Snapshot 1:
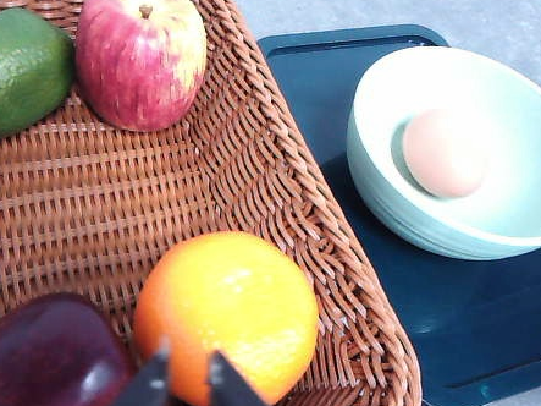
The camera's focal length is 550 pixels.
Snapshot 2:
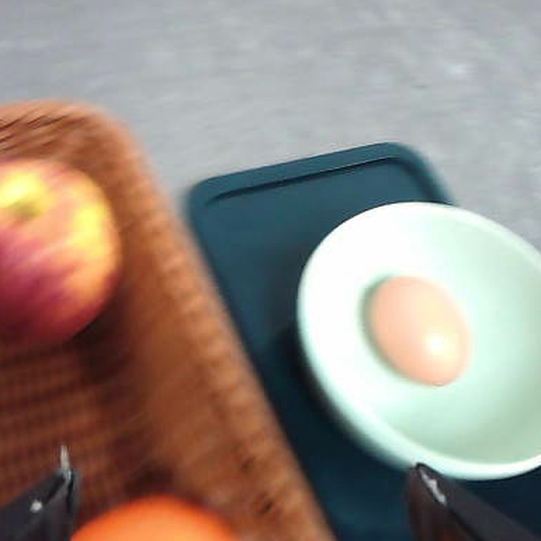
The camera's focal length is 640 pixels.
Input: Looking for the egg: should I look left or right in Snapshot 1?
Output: Right
